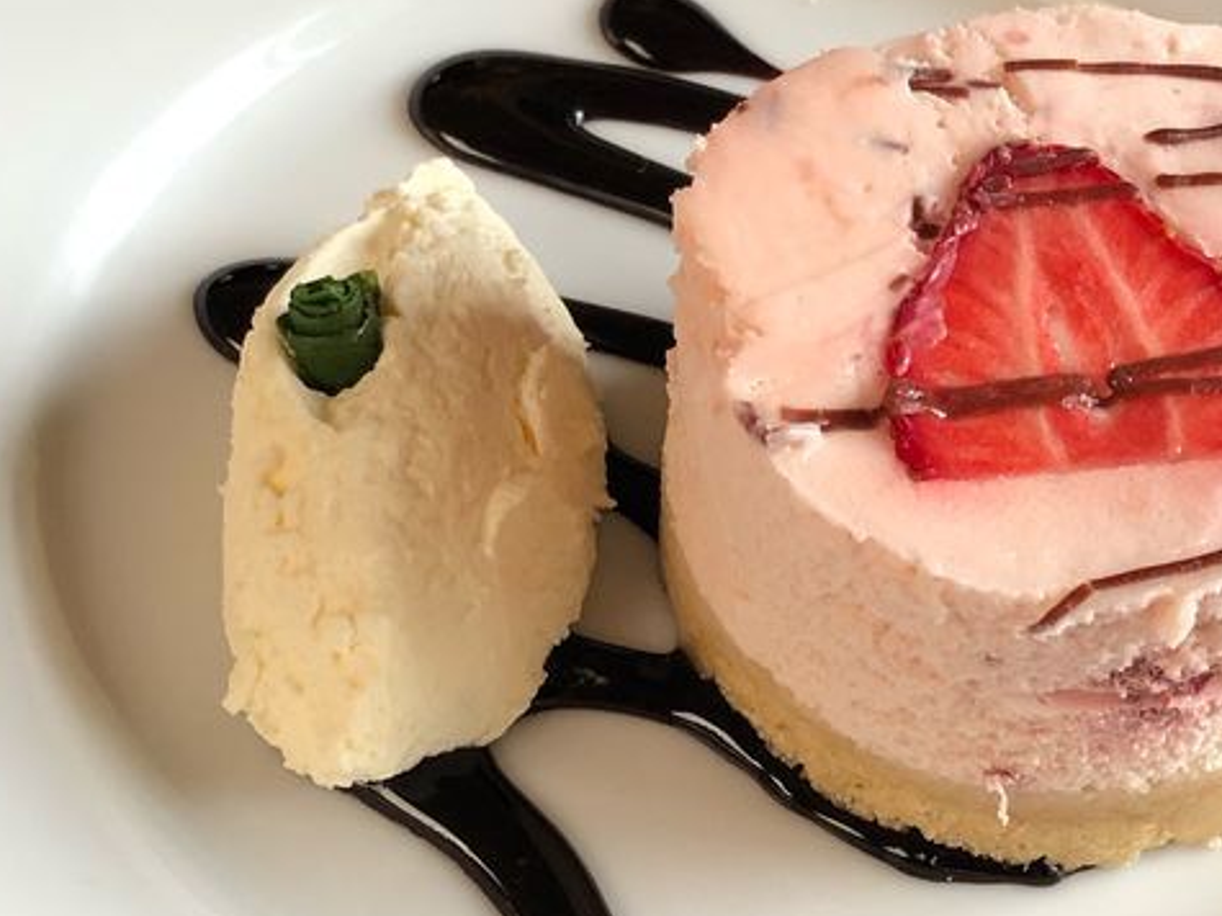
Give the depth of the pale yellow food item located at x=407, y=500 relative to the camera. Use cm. Approximately 35.1 cm.
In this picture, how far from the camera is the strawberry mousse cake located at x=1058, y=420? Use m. About 0.329 m from the camera.
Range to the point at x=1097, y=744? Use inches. Roughly 13.4 in.
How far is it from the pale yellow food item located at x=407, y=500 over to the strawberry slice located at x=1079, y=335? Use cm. It comes to 6.7 cm.
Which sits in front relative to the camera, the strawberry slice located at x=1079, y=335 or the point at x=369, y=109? Should be the strawberry slice located at x=1079, y=335.
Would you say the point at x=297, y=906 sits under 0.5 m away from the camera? yep
